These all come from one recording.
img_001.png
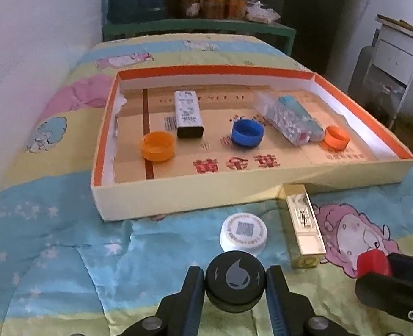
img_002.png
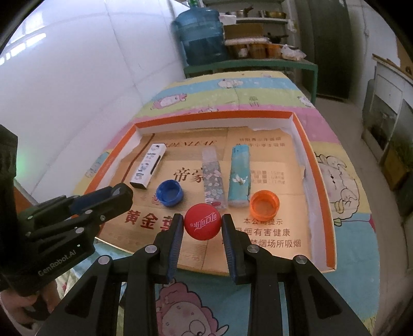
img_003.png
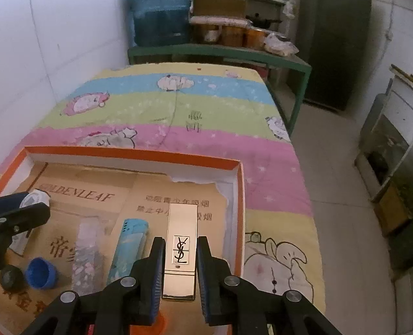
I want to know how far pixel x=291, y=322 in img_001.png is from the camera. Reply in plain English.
From the lens, pixel x=291, y=322 in img_001.png is about 7.2cm away.
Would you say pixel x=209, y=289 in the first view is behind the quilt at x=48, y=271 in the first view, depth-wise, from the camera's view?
No.
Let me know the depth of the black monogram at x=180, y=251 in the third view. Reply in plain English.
The black monogram at x=180, y=251 in the third view lies at roughly 10.1cm from the camera.
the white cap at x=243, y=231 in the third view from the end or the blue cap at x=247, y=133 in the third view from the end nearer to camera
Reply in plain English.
In the comparison between the white cap at x=243, y=231 in the third view from the end and the blue cap at x=247, y=133 in the third view from the end, the closer to the camera is the white cap.
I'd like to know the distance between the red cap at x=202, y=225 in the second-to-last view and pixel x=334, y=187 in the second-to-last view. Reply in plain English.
distance from the red cap at x=202, y=225 in the second-to-last view to pixel x=334, y=187 in the second-to-last view is roughly 16.6cm
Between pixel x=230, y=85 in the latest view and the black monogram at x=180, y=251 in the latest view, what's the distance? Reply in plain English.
The segment joining pixel x=230, y=85 in the latest view and the black monogram at x=180, y=251 in the latest view has a length of 41.1cm.
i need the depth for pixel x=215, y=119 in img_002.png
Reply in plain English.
From the lens, pixel x=215, y=119 in img_002.png is about 25.3cm away.
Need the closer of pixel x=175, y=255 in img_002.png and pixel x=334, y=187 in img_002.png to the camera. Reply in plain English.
In the comparison between pixel x=175, y=255 in img_002.png and pixel x=334, y=187 in img_002.png, the closer to the camera is pixel x=175, y=255 in img_002.png.
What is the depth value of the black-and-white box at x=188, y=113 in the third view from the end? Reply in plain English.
The black-and-white box at x=188, y=113 in the third view from the end sits 25.4cm from the camera.
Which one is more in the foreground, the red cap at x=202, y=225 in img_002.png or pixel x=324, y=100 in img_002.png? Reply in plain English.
The nearer to the camera, of the red cap at x=202, y=225 in img_002.png and pixel x=324, y=100 in img_002.png, is the red cap at x=202, y=225 in img_002.png.
